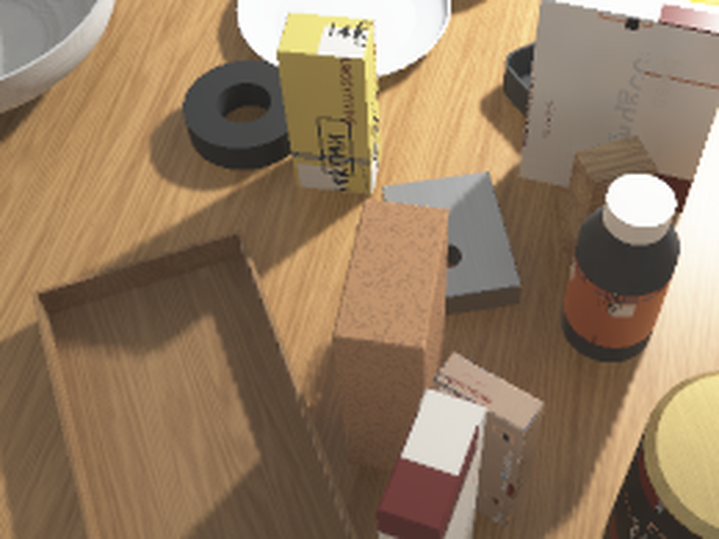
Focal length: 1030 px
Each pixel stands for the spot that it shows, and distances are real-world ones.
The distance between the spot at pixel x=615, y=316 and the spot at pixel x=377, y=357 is 14 centimetres.
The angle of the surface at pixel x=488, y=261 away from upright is 90°.
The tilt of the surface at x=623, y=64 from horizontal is 90°.
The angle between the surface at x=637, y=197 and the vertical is 90°.
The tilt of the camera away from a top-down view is 36°.
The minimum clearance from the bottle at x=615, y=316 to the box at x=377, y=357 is 6 centimetres.
